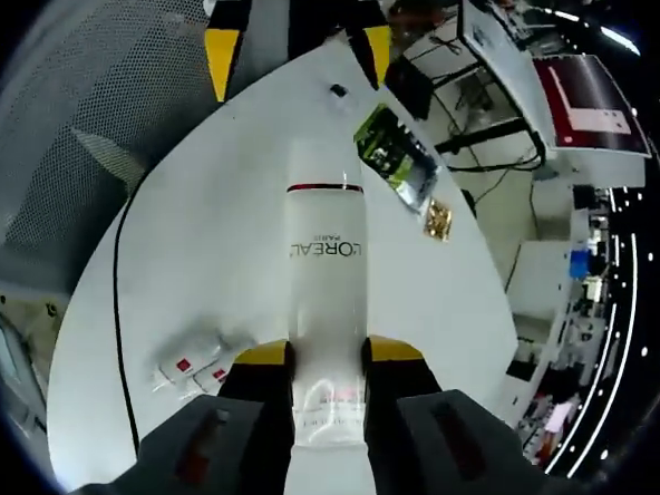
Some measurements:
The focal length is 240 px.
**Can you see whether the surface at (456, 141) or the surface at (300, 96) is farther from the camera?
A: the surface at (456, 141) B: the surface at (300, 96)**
A: the surface at (456, 141)

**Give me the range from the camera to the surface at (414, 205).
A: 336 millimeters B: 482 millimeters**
A: 336 millimeters

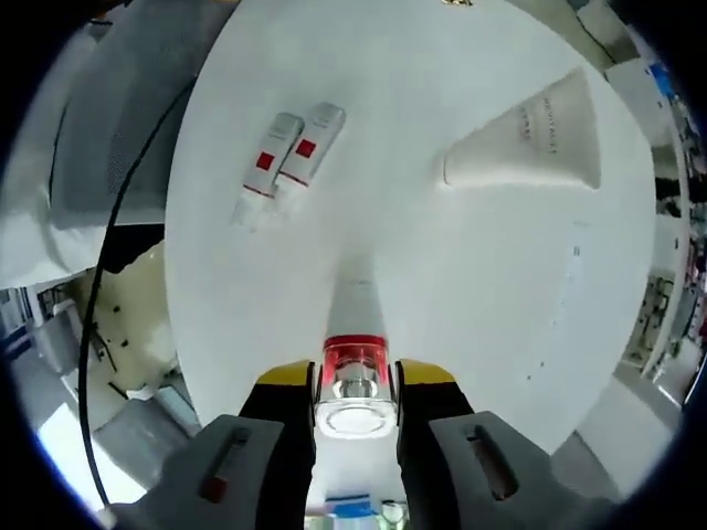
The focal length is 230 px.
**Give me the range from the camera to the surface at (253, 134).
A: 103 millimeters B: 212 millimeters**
B: 212 millimeters

